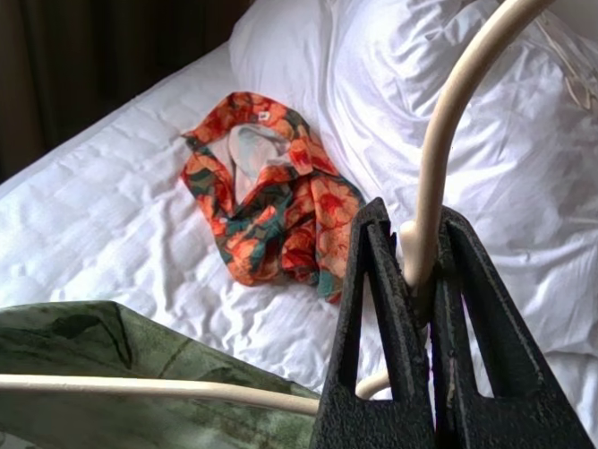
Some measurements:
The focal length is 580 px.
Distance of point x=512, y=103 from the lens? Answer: Somewhere near 83.5cm.
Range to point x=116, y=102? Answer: Roughly 198.0cm.
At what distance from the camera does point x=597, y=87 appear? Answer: Roughly 93.5cm.
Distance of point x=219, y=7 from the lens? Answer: 200.7cm.
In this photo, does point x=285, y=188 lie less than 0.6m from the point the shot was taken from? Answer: No.
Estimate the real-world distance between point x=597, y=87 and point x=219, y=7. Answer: Roughly 140.8cm.
